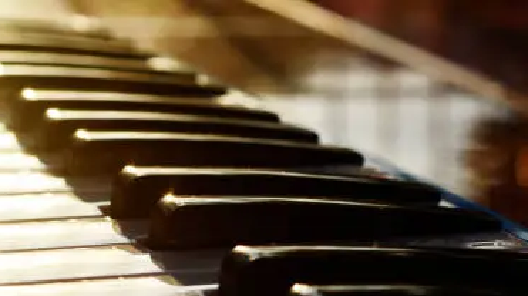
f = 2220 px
In real life, the black key near (298, 222) is about 3.3 in long.
The physical width of the black key near (298, 222) comes out to 0.4 in.
